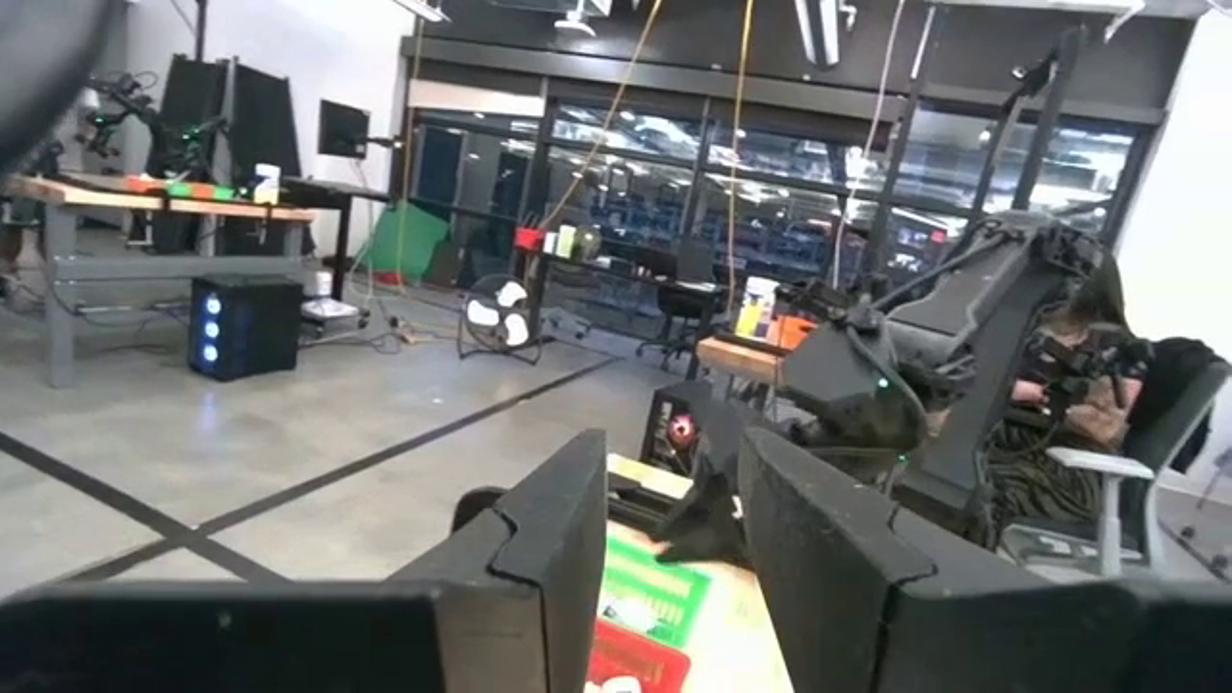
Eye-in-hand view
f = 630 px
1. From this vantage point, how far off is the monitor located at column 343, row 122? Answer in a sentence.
The distance between the lens and the monitor located at column 343, row 122 is 3783 mm.
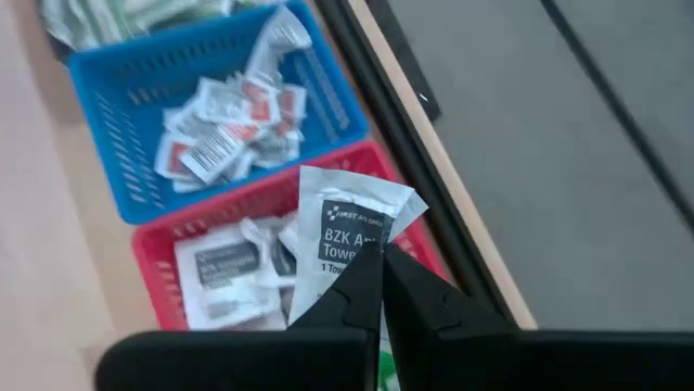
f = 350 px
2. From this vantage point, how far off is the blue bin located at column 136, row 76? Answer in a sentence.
The distance between the lens and the blue bin located at column 136, row 76 is 234 mm.
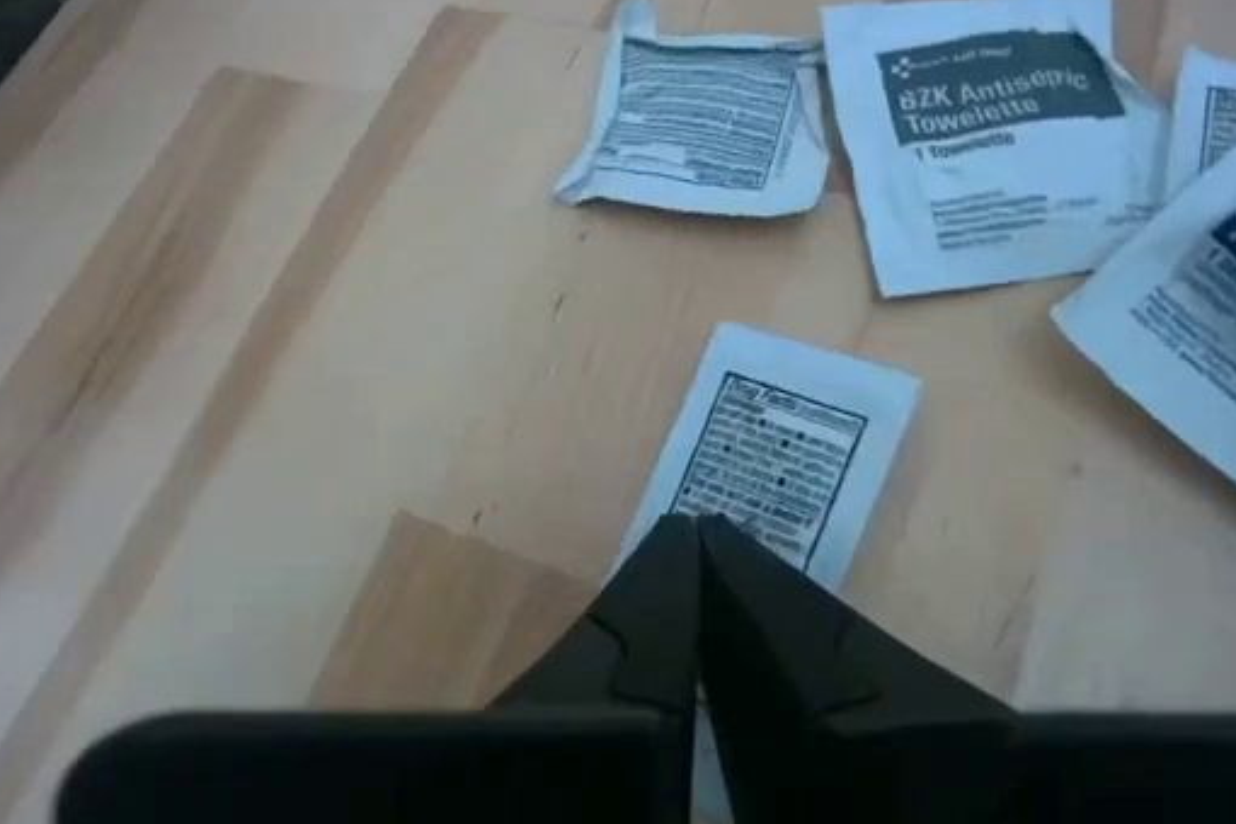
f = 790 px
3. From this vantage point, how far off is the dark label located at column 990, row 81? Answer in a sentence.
The distance between the lens and the dark label located at column 990, row 81 is 129 mm.
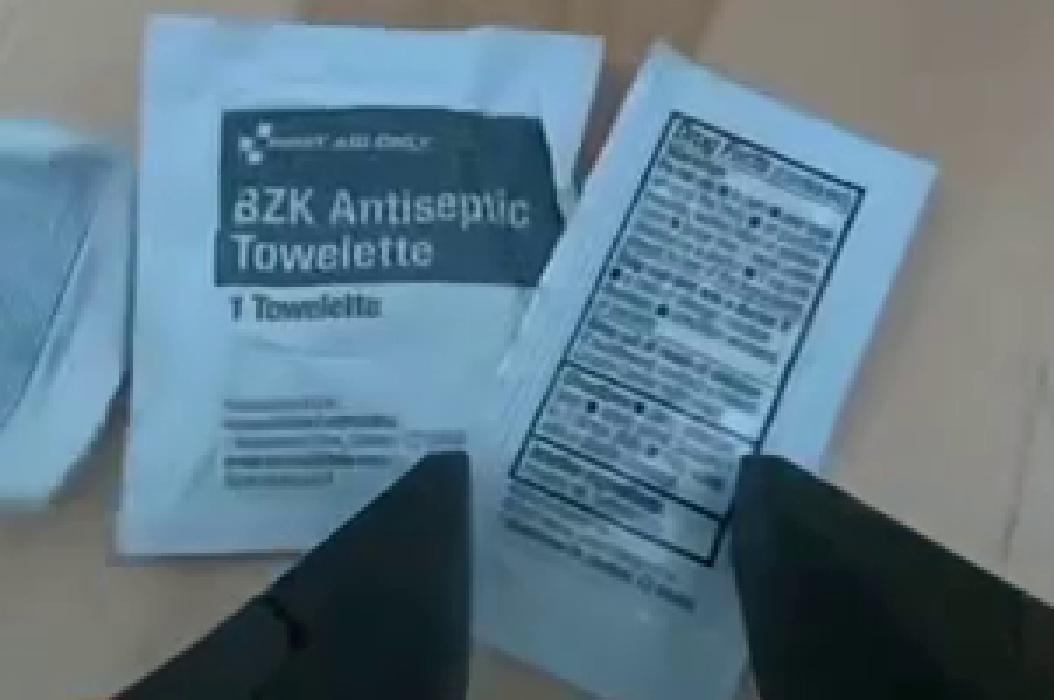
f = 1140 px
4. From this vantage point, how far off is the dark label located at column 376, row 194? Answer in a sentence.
The distance between the lens and the dark label located at column 376, row 194 is 111 mm.
